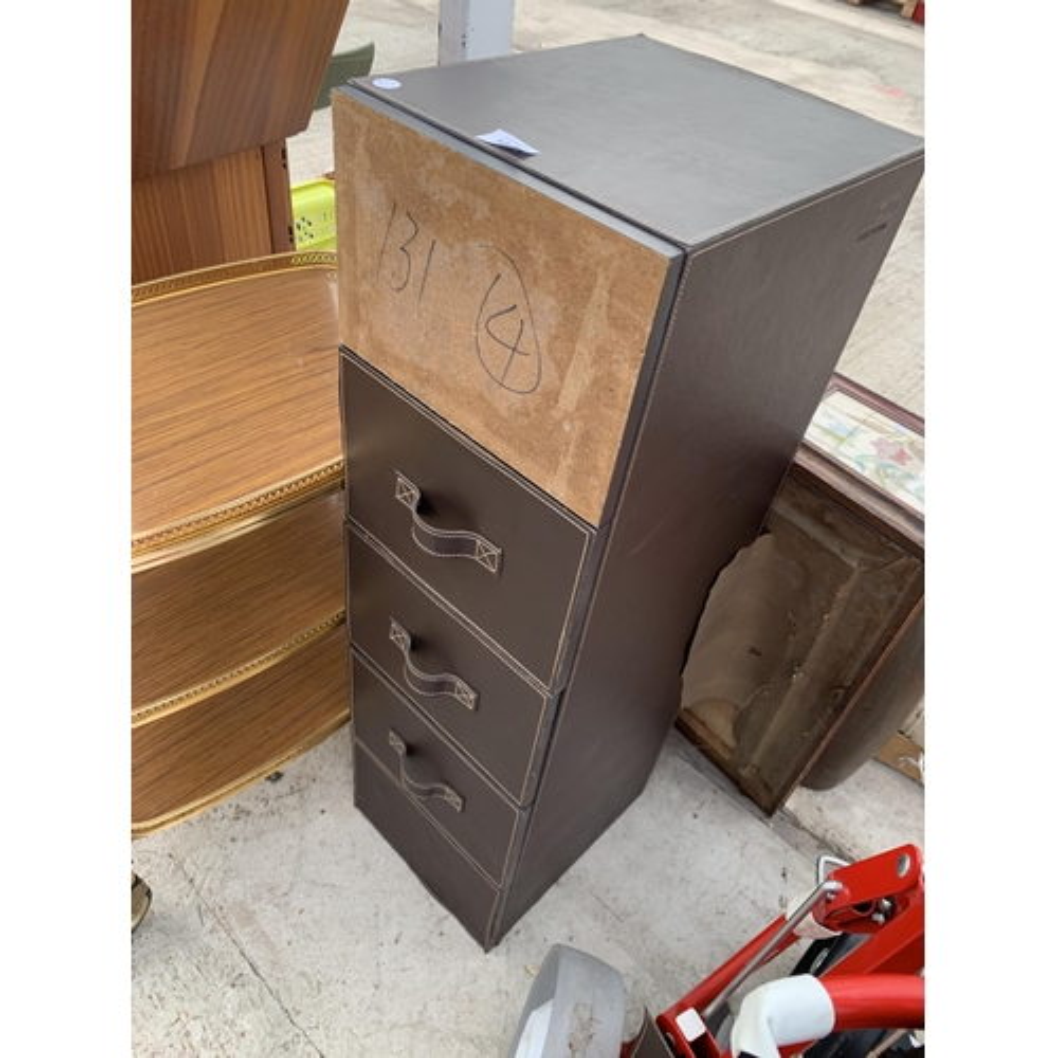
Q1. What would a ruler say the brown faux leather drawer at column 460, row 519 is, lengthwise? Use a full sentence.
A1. Judging from the image, the brown faux leather drawer at column 460, row 519 is about 390 millimetres long.

